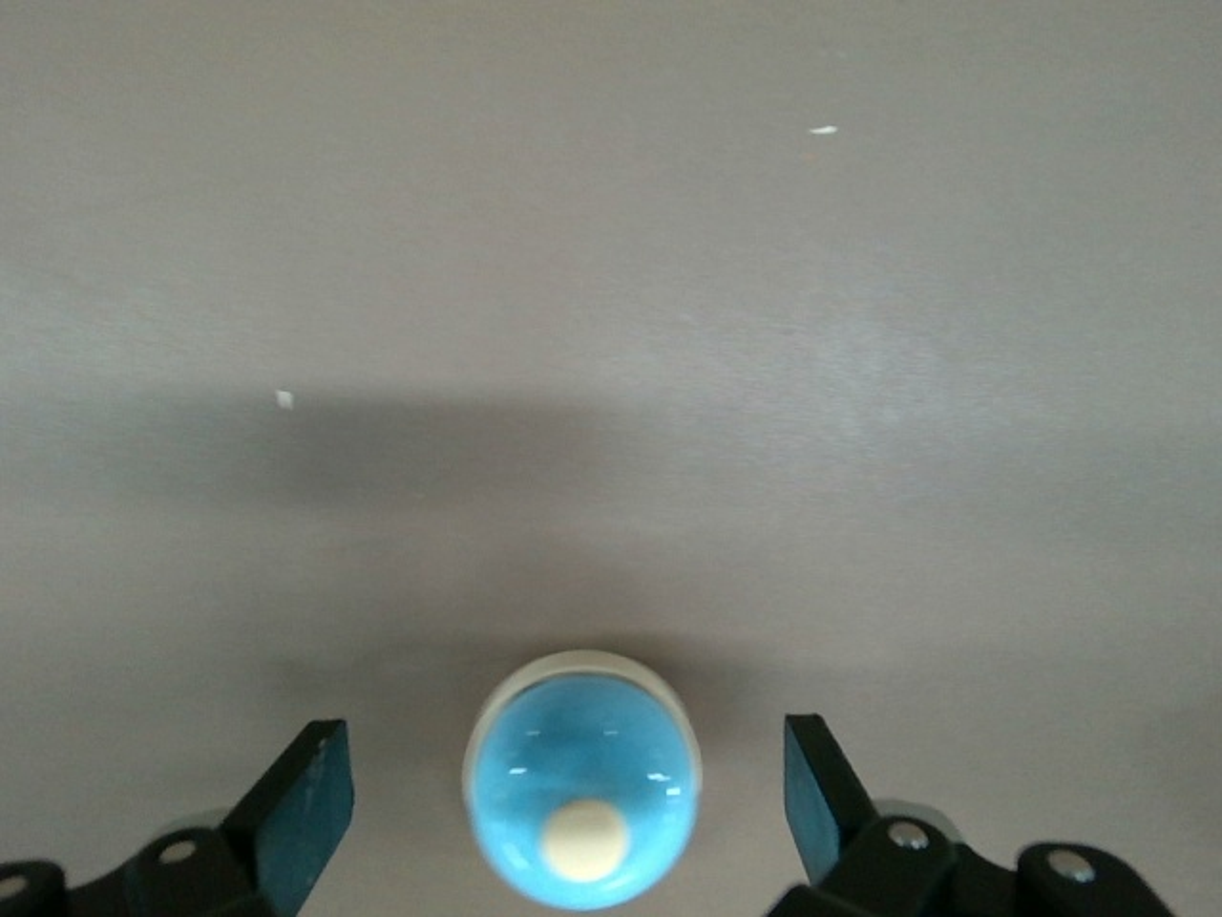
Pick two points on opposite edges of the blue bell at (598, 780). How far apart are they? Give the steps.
Actual span ≈ 5.9 cm
Edge pixels: (464, 780), (699, 780)
Span in the image = 699 - 464 = 235 px
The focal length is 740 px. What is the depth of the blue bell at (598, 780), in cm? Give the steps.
Depth = focal length · actual span / span in the image = 740 · 5.9 / 235 = 18.6 cm
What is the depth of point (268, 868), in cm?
11.4
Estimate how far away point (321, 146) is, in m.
0.20
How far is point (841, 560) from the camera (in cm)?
21.0
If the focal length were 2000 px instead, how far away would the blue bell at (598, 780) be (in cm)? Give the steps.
Depth = focal length · actual span / span in the image = 2000 · 5.9 / 235 = 50.2 cm
